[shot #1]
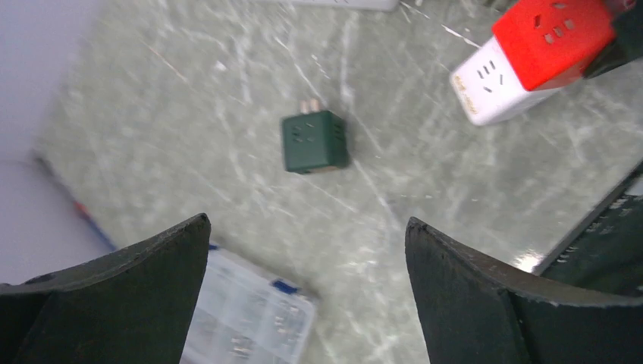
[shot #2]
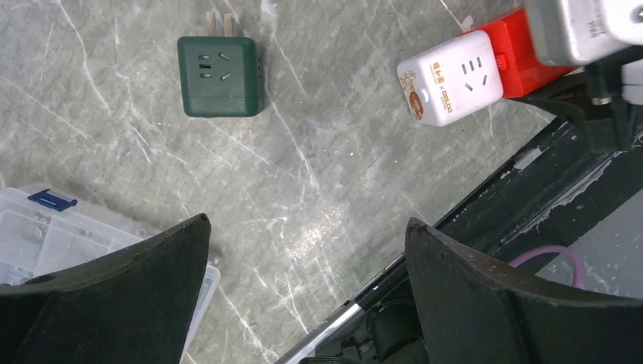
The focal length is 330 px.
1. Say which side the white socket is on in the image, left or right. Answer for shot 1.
right
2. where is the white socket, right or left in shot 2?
right
